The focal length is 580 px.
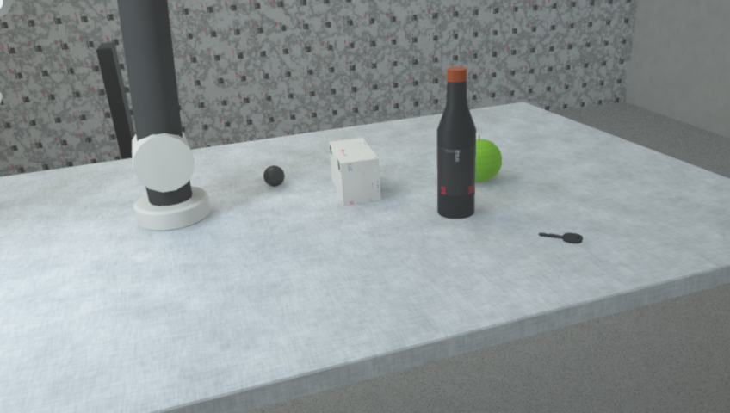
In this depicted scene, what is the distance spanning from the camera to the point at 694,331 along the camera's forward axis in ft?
6.532

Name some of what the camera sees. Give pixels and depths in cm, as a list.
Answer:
- bottle (456, 151): 88.1 cm
- box (355, 171): 98.0 cm
- ball (274, 175): 107.8 cm
- key (566, 237): 83.9 cm

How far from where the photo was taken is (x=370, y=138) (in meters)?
1.350

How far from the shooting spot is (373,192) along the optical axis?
1.002 metres

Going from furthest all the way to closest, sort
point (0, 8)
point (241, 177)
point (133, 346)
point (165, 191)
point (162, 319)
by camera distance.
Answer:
point (241, 177) > point (165, 191) > point (0, 8) > point (162, 319) > point (133, 346)

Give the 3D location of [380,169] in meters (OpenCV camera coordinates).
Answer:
(0.032, -0.074, 1.159)

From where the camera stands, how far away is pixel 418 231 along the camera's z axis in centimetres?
89.2

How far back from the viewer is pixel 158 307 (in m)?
0.736

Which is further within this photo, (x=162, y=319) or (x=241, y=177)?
(x=241, y=177)

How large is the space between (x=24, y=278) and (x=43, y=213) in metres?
0.252

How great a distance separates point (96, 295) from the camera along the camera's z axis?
77.1cm

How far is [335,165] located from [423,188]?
0.163m

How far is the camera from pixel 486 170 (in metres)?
1.026

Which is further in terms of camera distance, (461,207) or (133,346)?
(461,207)

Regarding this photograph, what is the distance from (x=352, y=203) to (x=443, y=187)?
0.561 feet

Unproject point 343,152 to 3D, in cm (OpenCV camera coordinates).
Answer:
(-3.7, -9.4, 101.9)

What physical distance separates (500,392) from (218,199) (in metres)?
1.140

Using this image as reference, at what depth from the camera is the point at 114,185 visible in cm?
115.8
